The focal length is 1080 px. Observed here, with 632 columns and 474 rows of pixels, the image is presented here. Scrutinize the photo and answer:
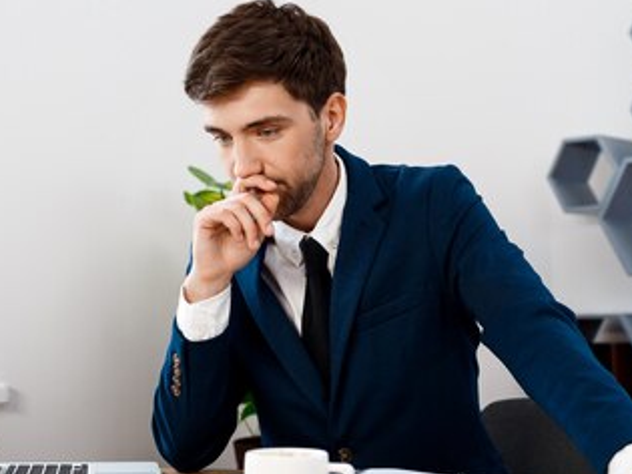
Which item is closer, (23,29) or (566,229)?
(23,29)

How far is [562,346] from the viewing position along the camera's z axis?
1471 mm

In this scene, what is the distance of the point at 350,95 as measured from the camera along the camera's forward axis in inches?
124

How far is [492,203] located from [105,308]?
1186 mm

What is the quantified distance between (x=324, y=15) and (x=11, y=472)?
1.96 m

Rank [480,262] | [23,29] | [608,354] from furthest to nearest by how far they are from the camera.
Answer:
[608,354], [23,29], [480,262]

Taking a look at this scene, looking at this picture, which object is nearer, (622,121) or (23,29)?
(23,29)

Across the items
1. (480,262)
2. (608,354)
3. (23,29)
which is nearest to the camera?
(480,262)

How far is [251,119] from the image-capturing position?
1.69 m

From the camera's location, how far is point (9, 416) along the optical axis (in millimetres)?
2237

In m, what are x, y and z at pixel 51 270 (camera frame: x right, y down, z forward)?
(-0.58, 0.07, 2.33)

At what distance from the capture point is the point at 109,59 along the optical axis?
8.18 ft

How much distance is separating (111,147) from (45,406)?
0.61 metres

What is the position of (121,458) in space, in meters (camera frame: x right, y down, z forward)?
(-0.45, 0.51, 2.47)

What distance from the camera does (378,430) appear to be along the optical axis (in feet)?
5.66

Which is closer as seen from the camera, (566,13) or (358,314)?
(358,314)

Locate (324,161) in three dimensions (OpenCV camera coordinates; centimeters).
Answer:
(1, -13, 181)

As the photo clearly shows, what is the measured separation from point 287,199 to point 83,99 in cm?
88

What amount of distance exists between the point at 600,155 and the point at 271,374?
5.06ft

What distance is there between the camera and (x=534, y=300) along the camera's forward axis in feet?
5.20

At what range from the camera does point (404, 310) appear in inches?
68.5

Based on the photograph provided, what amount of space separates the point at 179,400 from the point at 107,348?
814 mm

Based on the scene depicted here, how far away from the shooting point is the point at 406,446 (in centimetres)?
175
